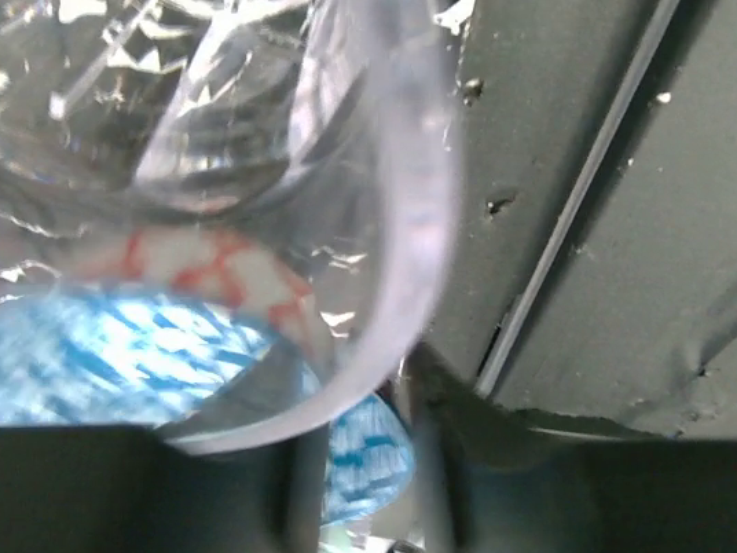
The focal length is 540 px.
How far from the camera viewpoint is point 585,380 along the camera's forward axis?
0.208 metres

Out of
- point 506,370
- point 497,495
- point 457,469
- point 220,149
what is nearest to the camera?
point 497,495

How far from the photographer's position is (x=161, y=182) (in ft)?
0.490

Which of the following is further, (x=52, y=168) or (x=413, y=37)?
(x=52, y=168)

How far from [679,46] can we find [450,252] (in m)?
0.081

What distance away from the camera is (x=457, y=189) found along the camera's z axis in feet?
0.474

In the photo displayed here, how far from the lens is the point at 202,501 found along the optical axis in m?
0.055

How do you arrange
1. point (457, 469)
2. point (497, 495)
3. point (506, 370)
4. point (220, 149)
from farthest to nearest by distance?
point (506, 370) → point (220, 149) → point (457, 469) → point (497, 495)

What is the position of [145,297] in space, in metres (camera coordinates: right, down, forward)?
(-0.062, 0.006, 0.150)

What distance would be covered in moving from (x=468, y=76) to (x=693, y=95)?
0.158 feet

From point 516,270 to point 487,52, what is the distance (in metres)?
0.074

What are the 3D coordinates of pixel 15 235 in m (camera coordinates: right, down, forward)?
(-0.120, -0.014, 0.184)

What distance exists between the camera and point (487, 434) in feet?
0.249

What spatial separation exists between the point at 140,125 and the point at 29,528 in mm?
120

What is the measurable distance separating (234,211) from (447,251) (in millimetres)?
64

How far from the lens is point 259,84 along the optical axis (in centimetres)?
11.9

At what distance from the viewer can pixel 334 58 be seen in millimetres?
111

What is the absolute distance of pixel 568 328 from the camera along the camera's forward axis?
0.602 feet

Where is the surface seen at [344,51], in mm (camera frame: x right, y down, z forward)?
(-5, -47, 110)

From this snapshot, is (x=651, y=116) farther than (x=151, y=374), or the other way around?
(x=151, y=374)

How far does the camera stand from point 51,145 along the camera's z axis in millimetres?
148

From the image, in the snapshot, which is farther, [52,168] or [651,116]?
[52,168]

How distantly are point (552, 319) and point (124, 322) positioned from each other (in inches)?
5.33
